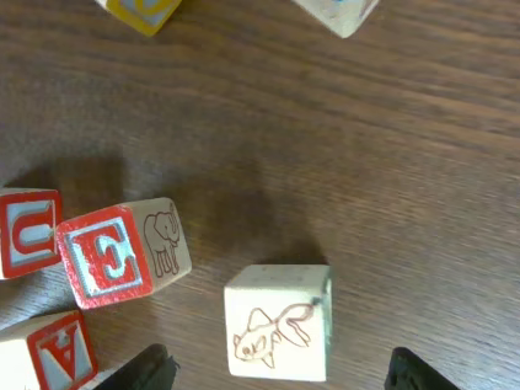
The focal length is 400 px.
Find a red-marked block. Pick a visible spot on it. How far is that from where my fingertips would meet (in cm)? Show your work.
Where the fingertips would meet: pixel (276, 367), depth ~ 9.5 cm
Red-marked block: pixel (123, 245), depth ~ 12.6 cm
Forward = object depth - fingertip depth = 12.6 - 9.5 = 3.1 cm
Right of the fingertips ~ -4.8 cm
Down from the fingertips ~ -2.7 cm
Distance = sqrt(forward**2 + right**2 + down**2) = sqrt(3.1**2 + (-4.8)**2 + (-2.7)**2) = 6.3 cm
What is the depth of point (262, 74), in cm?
14.1
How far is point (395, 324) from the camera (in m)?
0.142
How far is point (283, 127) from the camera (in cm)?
14.2
